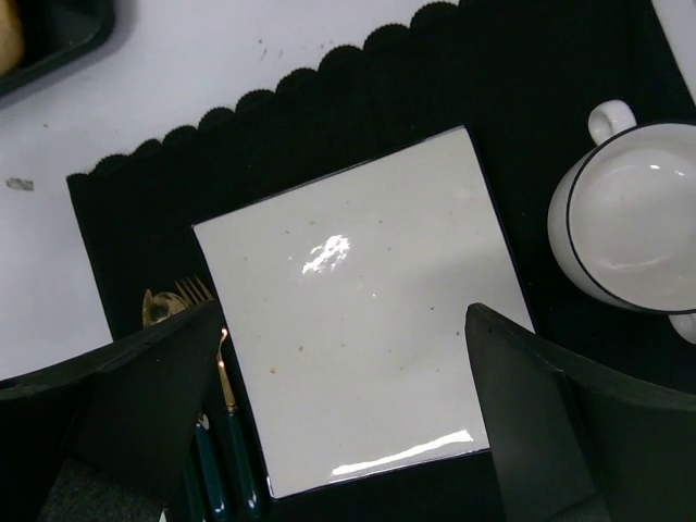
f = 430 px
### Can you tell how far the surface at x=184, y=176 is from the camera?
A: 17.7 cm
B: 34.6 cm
B

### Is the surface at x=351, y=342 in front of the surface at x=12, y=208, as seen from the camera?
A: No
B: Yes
B

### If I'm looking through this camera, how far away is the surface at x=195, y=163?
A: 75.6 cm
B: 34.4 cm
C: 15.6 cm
B

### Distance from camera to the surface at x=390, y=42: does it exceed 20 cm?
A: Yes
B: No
A

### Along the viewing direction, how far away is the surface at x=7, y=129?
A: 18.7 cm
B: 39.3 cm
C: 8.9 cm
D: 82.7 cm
B

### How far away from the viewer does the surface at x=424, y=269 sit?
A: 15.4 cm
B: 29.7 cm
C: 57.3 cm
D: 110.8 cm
B

